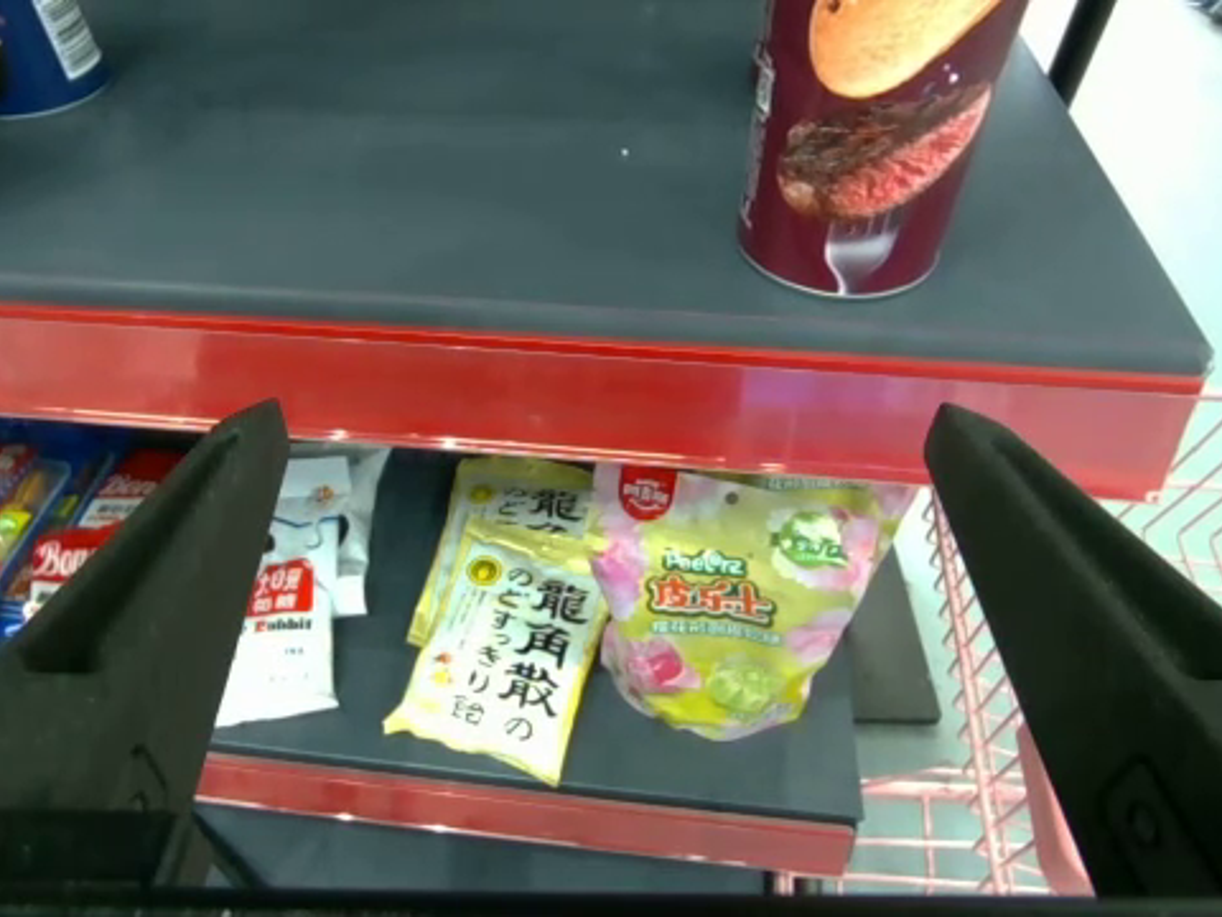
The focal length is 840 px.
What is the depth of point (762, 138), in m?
0.246
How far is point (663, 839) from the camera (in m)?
0.581
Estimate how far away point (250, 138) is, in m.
0.355
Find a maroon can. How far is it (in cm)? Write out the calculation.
Position in the image: (879, 67)
Edges: (754, 129), (972, 153)
Apparent size = √((972 − 754)² + (153 − 129)²) = 219 px
Actual size ≈ 6.0 cm
Depth = focal length × actual size / apparent size = 840 × 6.0 / 219 = 23.0 cm
